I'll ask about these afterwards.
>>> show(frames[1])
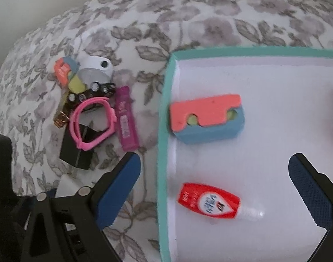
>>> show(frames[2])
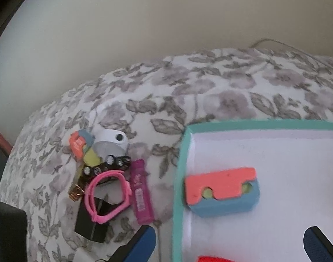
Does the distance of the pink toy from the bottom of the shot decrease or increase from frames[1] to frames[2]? decrease
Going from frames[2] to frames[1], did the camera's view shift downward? yes
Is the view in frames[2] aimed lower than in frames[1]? no
